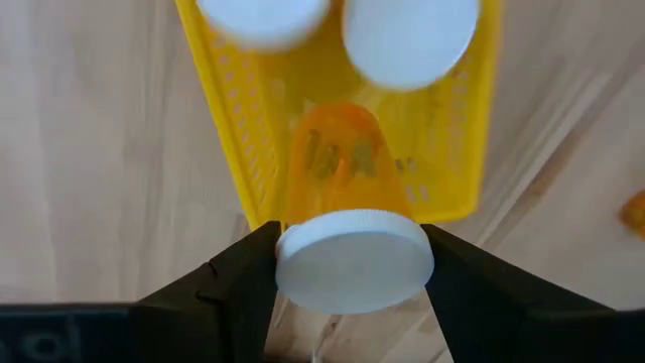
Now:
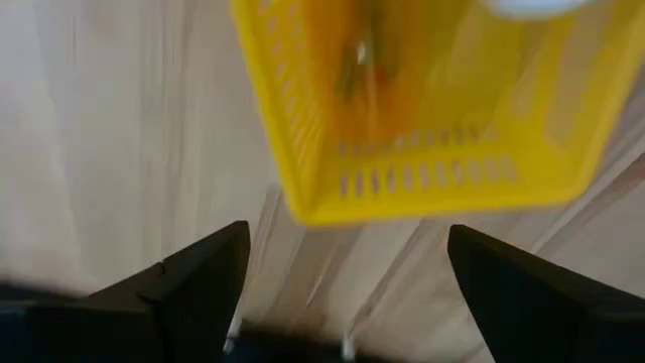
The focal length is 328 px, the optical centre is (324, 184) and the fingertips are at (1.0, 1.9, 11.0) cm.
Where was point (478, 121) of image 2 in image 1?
[402, 158]
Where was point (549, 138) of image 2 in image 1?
[450, 169]
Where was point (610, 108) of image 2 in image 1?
[481, 148]
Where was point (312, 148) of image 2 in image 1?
[271, 181]
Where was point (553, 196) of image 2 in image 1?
[455, 212]
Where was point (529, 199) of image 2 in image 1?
[439, 215]
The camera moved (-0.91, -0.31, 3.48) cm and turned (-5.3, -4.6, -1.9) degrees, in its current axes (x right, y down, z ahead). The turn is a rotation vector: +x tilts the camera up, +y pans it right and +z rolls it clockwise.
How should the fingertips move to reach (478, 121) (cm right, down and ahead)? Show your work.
Match in image 1: (402, 158)
Lens distortion: small
With the camera's turn undone = (402, 158) rotated by (5.3, 4.6, 1.9) degrees = (433, 129)
Shift in x = 433 - 478 = -45 px
Pixels from centre = 433 - 324 = 109 px
Depth = (focal length * move right - pixels from centre * move ahead) / shift = (328 * (-0.91) - 109 * 3.48) / (-45) = (-298.48 - 379.32) / (-45) = -677.8 / (-45) = 15.1 cm
Right of the camera = (x - centre x) * depth / focal length = (478 - 324) * 15.1 / 328 = 7.1 cm
Down from the camera = (y - centre y) * depth / focal length = (121 - 184) * 15.1 / 328 = -2.9 cm
From the fingertips = (right, down, depth) - fingertips = (7.1, -2.9, 15.1) - (1.0, 1.9, 11.0) = (6.1, -4.8, 4.1) cm
Would closing now pinch that exact spot? no
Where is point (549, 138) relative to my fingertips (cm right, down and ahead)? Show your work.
Match in image 1: (450, 169)
Lens distortion: small
With the camera's turn undone = (450, 169) rotated by (5.3, 4.6, 1.9) degrees = (483, 142)
Shift in x = 483 - 549 = -66 px
Pixels from centre = 483 - 324 = 159 px
Depth = (focal length * move right - pixels from centre * move ahead) / shift = (328 * (-0.91) - 159 * 3.48) / (-66) = (-298.48 - 553.32) / (-66) = -851.8 / (-66) = 12.9 cm
Right of the camera: about 9.0 cm
Down from the camera: about -1.8 cm
From the fingertips = (right, down, depth) - fingertips = (9.0, -1.8, 12.9) - (1.0, 1.9, 11.0) = (8.0, -3.7, 1.9) cm
Would closing now pinch that exact spot? no
